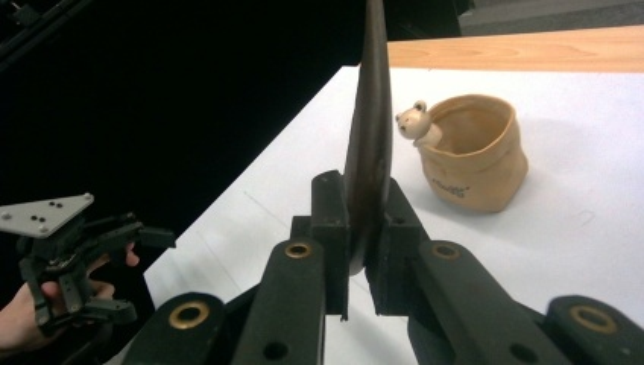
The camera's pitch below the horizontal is 37°.
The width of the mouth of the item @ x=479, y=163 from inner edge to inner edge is 6.8 centimeters.
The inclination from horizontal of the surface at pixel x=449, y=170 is 88°.
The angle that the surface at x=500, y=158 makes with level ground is 89°.
